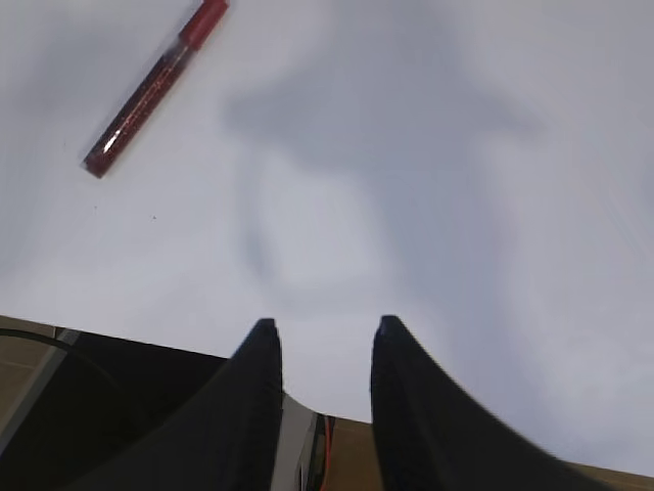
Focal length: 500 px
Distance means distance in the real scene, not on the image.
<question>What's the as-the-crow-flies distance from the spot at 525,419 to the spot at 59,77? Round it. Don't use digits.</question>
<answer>thirty-six centimetres</answer>
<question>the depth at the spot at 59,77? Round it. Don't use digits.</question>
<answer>thirty-one centimetres</answer>
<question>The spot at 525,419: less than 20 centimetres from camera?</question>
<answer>nope</answer>
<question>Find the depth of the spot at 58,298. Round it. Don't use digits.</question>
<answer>thirty-two centimetres</answer>
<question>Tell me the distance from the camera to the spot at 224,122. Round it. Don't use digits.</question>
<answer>thirty-one centimetres</answer>
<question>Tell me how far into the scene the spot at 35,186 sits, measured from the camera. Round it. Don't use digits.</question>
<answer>thirty-two centimetres</answer>
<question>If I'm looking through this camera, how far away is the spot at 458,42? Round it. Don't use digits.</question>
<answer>thirty centimetres</answer>
